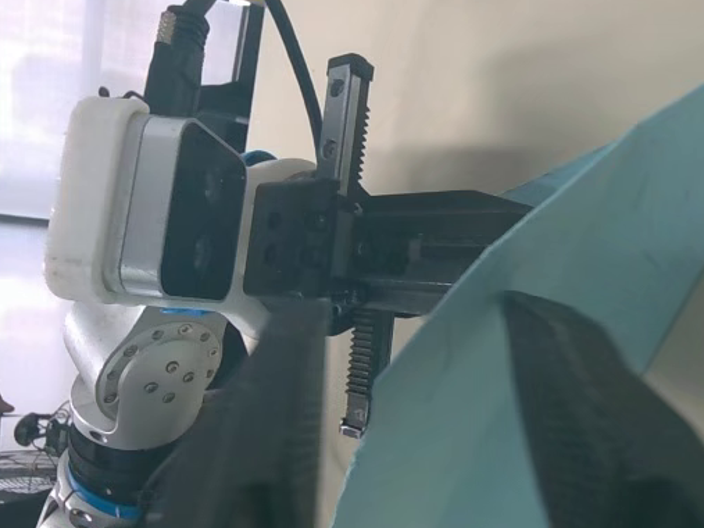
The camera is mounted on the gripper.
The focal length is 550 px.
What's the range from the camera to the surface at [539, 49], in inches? That's 8.4 in.
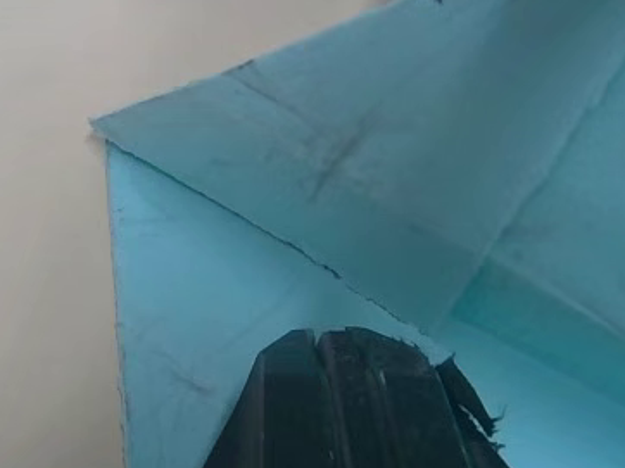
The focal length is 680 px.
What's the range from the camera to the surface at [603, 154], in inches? That's 3.3 in.
